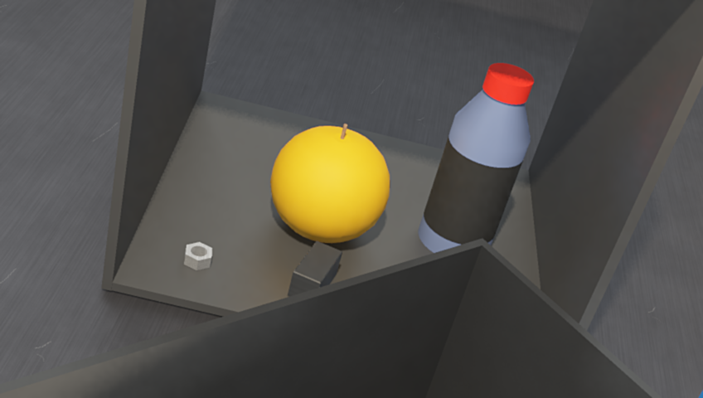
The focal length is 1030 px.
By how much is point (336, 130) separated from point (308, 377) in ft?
0.71

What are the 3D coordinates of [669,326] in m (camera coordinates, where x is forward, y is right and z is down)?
(0.719, 0.222, 0.089)

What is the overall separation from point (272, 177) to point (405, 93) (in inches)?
10.71

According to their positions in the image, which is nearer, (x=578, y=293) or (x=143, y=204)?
(x=578, y=293)

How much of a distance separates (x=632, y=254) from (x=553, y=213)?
100 millimetres

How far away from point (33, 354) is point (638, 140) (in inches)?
13.94

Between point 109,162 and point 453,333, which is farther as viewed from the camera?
point 109,162

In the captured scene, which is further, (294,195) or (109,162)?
(109,162)

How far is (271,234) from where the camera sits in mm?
690

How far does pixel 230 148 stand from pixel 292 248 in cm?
11.9

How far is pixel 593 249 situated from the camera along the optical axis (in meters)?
0.60

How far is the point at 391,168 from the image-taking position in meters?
0.79

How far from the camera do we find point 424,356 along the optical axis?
56.3 centimetres

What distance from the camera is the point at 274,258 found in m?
0.67

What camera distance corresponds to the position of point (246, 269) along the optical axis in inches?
25.74

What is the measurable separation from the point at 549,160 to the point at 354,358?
313 millimetres

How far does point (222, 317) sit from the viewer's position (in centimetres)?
44.2

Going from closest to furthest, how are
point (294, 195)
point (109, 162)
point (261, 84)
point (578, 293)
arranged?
point (578, 293) → point (294, 195) → point (109, 162) → point (261, 84)

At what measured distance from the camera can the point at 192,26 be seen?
692 millimetres

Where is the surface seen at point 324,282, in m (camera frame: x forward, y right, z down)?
(0.639, -0.017, 0.052)

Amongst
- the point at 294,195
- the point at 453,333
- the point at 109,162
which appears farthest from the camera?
the point at 109,162

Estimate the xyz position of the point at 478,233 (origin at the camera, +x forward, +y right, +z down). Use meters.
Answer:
(0.699, 0.086, 0.023)

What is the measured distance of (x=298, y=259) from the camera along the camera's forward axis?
67.4cm
